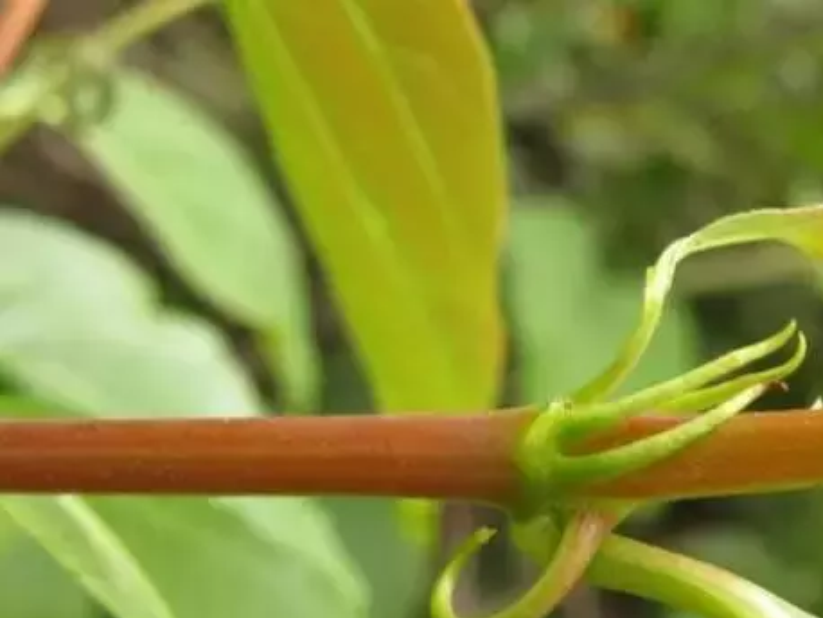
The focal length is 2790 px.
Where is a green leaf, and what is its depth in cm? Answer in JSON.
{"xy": [209, 218], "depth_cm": 27.8}
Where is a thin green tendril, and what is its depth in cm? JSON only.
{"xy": [536, 595], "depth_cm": 12.6}
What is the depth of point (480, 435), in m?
0.123
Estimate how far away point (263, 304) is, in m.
0.273
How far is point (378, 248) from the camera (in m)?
0.177
